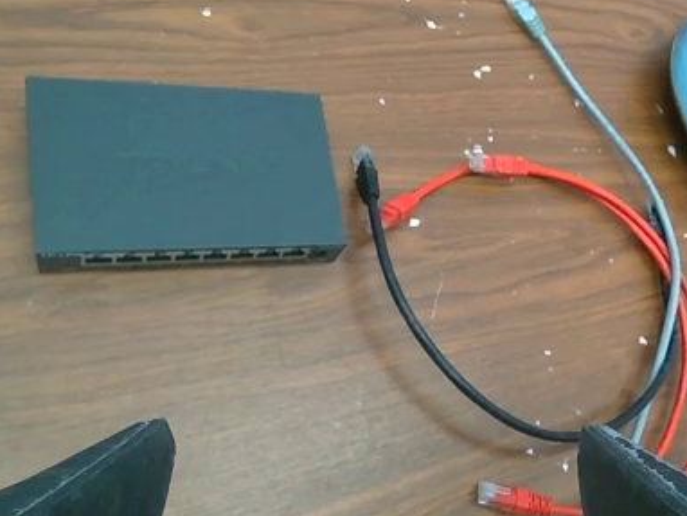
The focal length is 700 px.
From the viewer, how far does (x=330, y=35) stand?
49.0 centimetres

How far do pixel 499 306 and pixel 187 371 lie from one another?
0.197m

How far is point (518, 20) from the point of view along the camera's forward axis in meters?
0.557

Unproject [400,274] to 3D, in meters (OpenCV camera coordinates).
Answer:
(0.035, 0.010, 0.431)

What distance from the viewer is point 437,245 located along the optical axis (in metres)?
0.449

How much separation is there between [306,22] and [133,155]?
17.2 centimetres

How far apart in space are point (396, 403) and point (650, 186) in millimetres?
269

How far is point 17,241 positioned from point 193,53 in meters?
0.159

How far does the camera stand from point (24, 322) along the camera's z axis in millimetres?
356

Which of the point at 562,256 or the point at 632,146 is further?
the point at 632,146

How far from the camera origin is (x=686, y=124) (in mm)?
532

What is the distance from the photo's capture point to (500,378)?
0.423 metres

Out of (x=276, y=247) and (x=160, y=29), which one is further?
(x=160, y=29)

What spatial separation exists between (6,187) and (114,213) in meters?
0.062

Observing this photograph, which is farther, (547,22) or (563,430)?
(547,22)

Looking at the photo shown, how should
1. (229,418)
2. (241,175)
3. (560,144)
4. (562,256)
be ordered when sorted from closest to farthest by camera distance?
(229,418) → (241,175) → (562,256) → (560,144)

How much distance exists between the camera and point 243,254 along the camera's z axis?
39.3 centimetres

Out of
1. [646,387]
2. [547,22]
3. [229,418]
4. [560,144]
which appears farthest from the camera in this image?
[547,22]

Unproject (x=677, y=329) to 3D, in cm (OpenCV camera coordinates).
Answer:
(23.6, 5.0, 47.3)

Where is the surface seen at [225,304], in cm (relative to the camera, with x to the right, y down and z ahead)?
(-6.4, 2.6, 39.0)

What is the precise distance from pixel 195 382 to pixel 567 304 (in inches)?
9.77

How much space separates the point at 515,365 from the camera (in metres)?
0.430

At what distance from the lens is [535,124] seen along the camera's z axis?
518 millimetres
